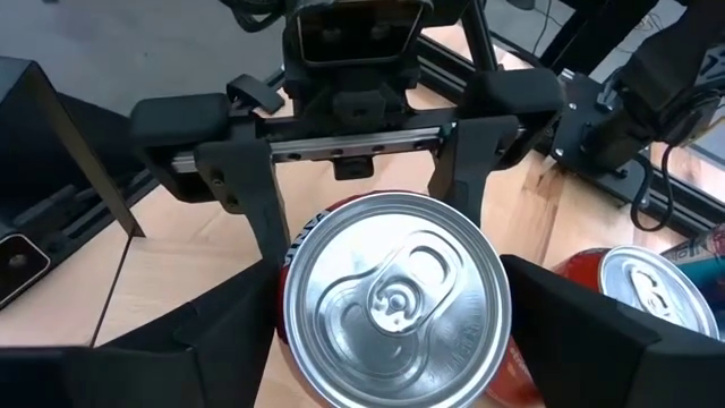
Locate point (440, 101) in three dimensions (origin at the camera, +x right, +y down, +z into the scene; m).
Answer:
(0.104, -0.136, 0.472)

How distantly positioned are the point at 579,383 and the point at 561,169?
43.8 cm

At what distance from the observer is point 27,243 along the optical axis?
23.2 cm

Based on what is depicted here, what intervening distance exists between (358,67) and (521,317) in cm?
11.9

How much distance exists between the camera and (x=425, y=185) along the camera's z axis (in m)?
0.39

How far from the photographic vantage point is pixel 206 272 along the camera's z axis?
0.24 m

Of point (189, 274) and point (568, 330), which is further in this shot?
point (189, 274)

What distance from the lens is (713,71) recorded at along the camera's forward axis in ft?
1.03

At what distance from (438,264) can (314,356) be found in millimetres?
38

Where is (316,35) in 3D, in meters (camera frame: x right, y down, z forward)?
(-0.017, -0.067, 0.142)

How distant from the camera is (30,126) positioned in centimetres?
23.6

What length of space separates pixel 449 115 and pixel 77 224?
28.0 cm

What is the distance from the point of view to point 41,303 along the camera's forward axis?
24.6 cm

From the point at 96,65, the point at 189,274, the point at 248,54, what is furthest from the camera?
the point at 248,54

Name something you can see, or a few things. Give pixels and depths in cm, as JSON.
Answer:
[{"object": "dark box", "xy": [45, 170], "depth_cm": 24.6}]

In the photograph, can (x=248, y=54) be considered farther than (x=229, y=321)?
Yes

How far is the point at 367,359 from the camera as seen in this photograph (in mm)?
86

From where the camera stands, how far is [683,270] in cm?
19.5
